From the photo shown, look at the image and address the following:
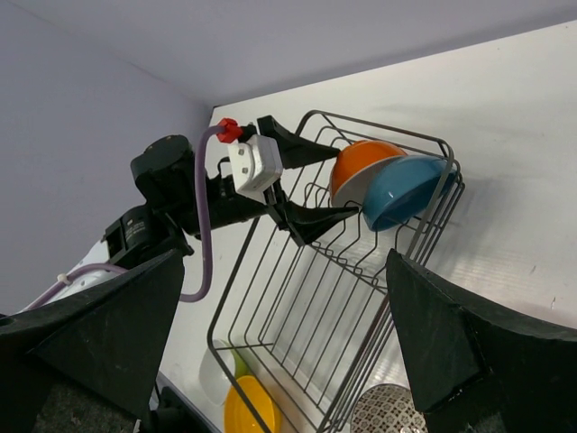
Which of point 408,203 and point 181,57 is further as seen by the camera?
point 181,57

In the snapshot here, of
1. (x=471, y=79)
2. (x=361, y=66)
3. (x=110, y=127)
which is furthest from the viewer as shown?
(x=110, y=127)

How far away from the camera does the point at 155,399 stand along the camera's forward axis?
0.803 meters

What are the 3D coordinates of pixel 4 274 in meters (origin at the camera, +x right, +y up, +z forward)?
(-0.626, -0.129, 0.753)

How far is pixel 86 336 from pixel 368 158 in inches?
14.54

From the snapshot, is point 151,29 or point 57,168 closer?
point 151,29

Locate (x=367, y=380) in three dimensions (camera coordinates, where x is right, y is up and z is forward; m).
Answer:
(0.097, -0.222, 0.473)

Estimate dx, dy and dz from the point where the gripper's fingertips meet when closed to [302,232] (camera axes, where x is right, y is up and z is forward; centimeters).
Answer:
(1.3, -0.2, 25.8)

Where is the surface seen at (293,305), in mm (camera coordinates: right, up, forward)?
(-3, -154, 601)

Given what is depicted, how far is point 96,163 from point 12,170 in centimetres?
16.5

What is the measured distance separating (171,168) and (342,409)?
38.5 cm

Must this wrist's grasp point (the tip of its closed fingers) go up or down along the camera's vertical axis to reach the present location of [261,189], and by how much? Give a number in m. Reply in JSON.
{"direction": "up", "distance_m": 0.042}

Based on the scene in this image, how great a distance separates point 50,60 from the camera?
77.5 cm

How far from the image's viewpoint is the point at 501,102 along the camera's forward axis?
1.463ft

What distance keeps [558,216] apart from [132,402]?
0.430 meters

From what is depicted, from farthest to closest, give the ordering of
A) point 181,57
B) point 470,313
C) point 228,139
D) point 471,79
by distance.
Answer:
point 181,57
point 471,79
point 228,139
point 470,313

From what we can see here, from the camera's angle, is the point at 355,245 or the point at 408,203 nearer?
the point at 408,203

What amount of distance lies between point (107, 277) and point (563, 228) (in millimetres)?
486

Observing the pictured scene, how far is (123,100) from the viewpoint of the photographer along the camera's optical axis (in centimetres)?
88.5

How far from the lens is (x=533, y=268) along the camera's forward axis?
14.93 inches

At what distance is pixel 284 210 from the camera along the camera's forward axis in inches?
15.07

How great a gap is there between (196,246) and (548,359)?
34.73 inches

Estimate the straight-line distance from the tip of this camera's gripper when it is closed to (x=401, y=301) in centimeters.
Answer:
5.1

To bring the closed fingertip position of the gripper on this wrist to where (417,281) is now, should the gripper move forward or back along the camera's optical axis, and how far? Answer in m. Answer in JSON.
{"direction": "back", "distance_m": 0.040}

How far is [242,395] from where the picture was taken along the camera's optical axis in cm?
48.5

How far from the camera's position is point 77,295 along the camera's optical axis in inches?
3.78

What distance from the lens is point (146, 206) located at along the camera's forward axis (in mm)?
405
